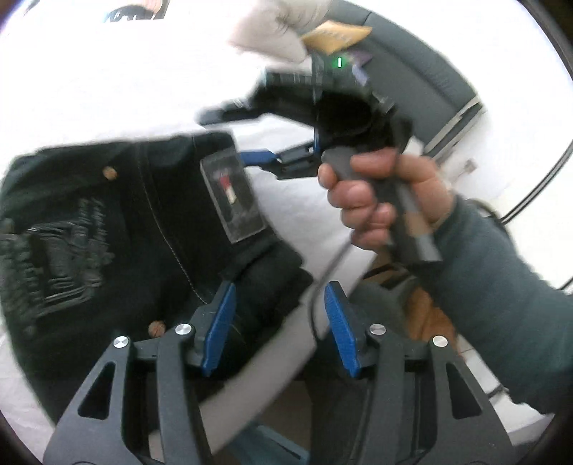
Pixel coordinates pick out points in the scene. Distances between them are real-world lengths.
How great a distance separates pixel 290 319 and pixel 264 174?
0.571 ft

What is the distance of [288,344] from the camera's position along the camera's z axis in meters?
0.175

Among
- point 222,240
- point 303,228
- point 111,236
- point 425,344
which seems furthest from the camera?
point 303,228

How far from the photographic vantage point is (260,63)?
0.573 metres

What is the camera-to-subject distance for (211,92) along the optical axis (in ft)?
1.054

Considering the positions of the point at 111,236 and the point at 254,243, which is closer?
the point at 111,236

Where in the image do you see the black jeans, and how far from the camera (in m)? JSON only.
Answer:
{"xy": [107, 229], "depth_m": 0.127}

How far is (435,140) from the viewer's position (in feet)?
3.222

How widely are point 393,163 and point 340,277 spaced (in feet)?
0.488

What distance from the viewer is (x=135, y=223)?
142mm

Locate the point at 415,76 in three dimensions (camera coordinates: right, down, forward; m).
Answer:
(0.823, -0.952, 0.908)

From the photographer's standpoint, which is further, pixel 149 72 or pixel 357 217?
pixel 149 72

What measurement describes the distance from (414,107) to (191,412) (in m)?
1.468

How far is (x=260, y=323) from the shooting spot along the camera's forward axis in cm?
16.0

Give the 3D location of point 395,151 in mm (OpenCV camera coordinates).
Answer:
(82, -57, 136)

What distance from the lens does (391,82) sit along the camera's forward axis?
0.997 m

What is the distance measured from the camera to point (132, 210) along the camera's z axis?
0.472ft

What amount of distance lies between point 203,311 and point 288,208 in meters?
0.191
